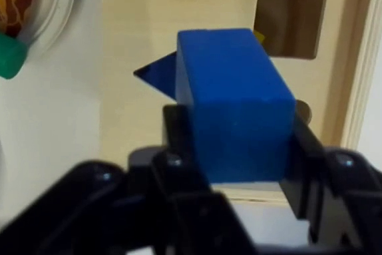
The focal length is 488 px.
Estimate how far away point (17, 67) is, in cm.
36.0
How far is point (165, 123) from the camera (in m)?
0.16
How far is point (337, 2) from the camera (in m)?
0.24
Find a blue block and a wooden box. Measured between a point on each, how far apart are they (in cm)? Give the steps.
Blue block: pixel (238, 109), depth ≈ 14.3 cm
Wooden box: pixel (135, 2), depth ≈ 24.1 cm
Gap across the image ≈ 5.7 cm
Depth gap = 24.1 - 14.3 = 9.8 cm
Distance = √(gap across the image² + depth gap²) = √(5.7² + 9.8²) = 11.3 cm
